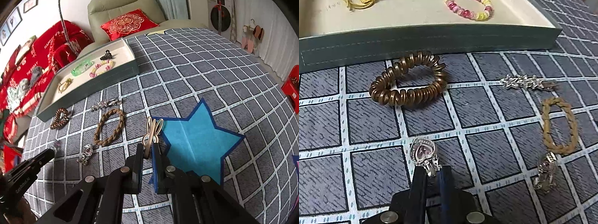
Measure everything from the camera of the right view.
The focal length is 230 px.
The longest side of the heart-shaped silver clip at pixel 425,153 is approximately 25 millimetres.
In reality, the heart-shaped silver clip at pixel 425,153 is 15 millimetres wide.
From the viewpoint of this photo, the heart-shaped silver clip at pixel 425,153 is 141 millimetres away.
